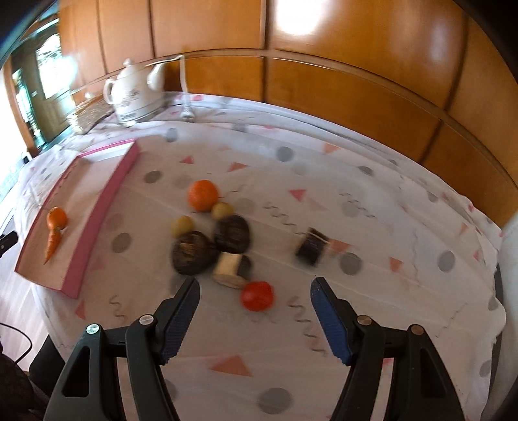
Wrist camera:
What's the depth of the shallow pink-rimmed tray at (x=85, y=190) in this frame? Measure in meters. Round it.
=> About 0.26 m.
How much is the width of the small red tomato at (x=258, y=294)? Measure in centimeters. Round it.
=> Maybe 3 cm.
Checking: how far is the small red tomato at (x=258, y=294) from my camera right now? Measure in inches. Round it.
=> About 7 in from the camera.
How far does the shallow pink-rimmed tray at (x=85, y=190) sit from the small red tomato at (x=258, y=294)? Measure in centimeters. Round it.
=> Roughly 35 cm.
